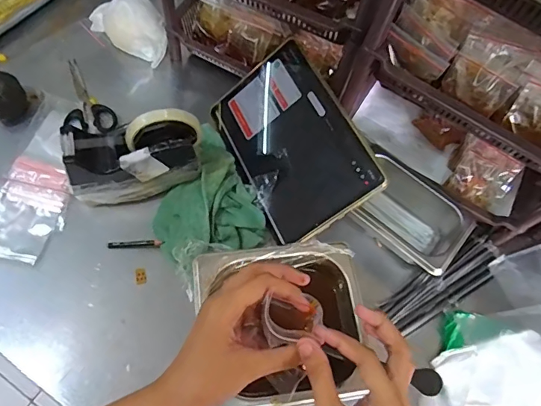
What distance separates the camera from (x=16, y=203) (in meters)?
0.571

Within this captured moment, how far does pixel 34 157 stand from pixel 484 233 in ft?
2.080

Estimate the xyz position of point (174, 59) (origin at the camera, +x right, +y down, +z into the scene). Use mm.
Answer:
(-156, -233, 705)

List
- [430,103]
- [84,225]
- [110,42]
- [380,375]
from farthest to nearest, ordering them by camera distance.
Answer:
[110,42] → [84,225] → [430,103] → [380,375]

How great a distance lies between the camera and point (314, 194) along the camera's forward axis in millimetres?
558

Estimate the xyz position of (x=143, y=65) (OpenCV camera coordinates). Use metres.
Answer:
(-0.204, -0.222, 0.702)

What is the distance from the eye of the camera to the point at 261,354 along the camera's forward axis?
325 millimetres

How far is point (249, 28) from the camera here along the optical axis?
65.3 cm

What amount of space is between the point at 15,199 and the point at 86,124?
14.5 cm

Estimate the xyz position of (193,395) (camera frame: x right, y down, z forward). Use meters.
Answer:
(-0.056, 0.140, 0.315)

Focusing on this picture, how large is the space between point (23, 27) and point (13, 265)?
0.403 meters

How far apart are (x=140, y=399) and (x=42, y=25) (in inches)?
26.07

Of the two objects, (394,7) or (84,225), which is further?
(84,225)

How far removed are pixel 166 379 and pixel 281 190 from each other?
315 millimetres

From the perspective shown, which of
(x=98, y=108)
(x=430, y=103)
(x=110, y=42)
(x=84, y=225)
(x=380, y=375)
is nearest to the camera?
(x=380, y=375)

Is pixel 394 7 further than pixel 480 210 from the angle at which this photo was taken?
No

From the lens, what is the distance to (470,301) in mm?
568

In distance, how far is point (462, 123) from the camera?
51.0 centimetres

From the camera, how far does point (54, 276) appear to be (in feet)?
1.800

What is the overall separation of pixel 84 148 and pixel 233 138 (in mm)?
207

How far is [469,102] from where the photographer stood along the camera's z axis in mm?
497

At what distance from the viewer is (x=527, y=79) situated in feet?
1.529
